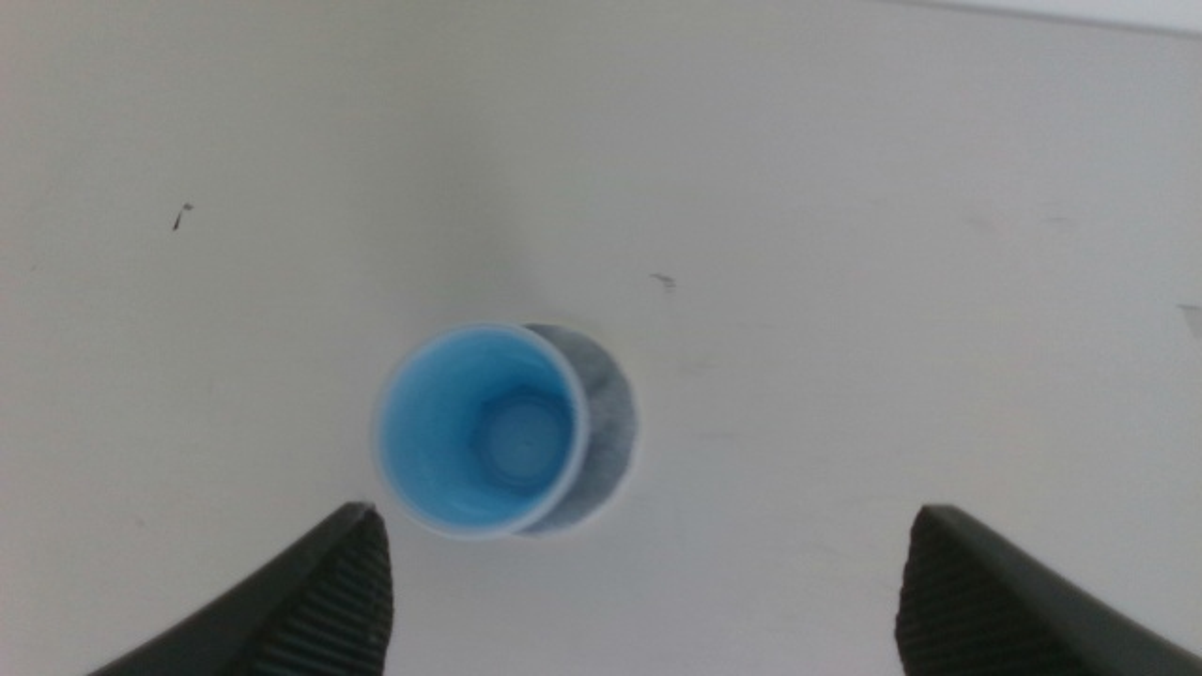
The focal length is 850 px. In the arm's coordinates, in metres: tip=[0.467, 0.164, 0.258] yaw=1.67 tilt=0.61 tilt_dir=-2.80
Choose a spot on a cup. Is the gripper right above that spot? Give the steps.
Cup: pixel (483, 430)
Where the gripper would land: (715, 549)
Error right in the picture ≈ -0.095 m
Error up in the picture ≈ 0.048 m
Picture right, in the arm's axes = (cos(yaw), sin(yaw)) = (cos(1.67), sin(1.67)) = (-0.099, 0.995)
Picture up, in the arm's axes = (-sin(yaw), cos(yaw)) = (-0.995, -0.099)
Move = error right × picture right + error up × picture up = -0.095 × (-0.099, 0.995) + 0.048 × (-0.995, -0.099) = (-0.038, -0.099) m
Goal = tip + move = (0.467, 0.164) + (-0.038, -0.099) = (0.429, 0.065) m
Length of the move = √((-0.038)² + (-0.099)²) = 0.106 m
Lined up (within 0.02 m)? 0.106 ≥ 0.02, so no
